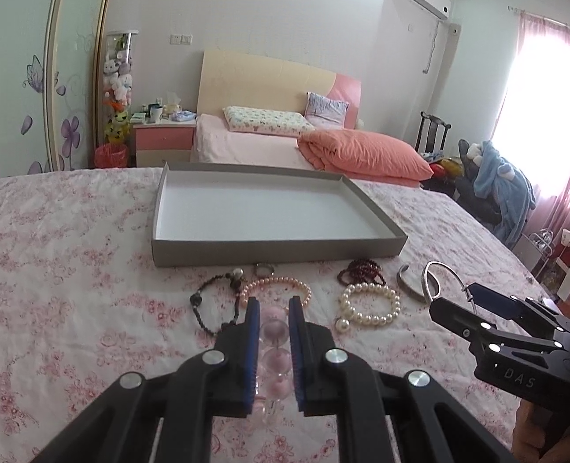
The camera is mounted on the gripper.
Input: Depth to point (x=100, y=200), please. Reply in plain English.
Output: It's 33.1 centimeters away.
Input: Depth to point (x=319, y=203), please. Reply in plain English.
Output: It's 45.2 centimeters away.
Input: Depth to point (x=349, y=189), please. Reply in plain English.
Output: It's 49.3 centimeters away.
